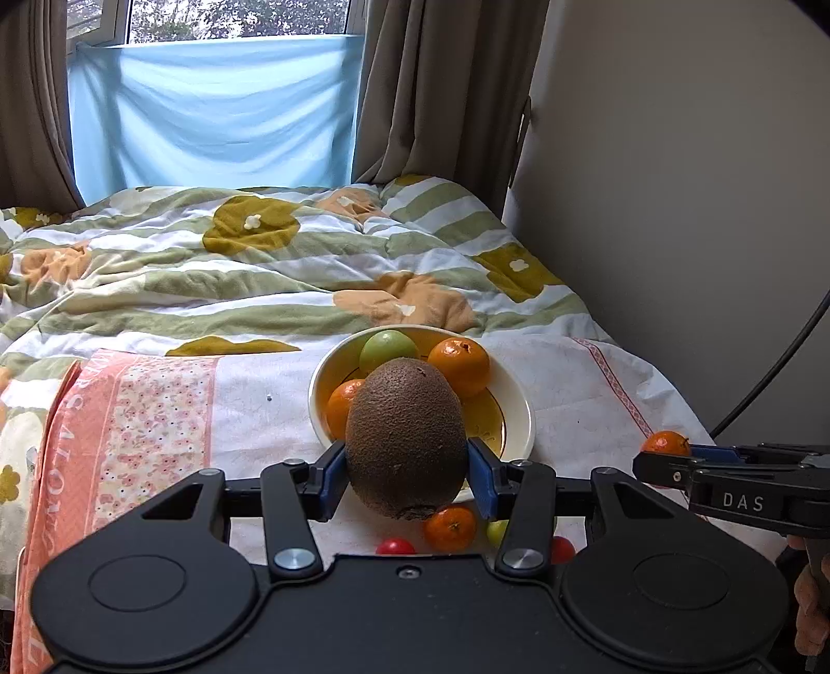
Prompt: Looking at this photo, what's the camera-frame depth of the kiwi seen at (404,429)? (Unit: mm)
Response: Approx. 127 mm.

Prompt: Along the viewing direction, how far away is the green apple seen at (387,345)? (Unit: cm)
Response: Approx. 35.0 cm.

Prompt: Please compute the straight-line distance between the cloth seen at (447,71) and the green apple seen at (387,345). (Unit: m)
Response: Approx. 1.141 m.

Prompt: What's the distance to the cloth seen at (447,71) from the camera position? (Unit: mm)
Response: Approx. 998 mm.

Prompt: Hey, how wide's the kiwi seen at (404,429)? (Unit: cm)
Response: Approx. 4.2 cm.

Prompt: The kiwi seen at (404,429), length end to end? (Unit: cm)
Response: Approx. 6.0 cm.

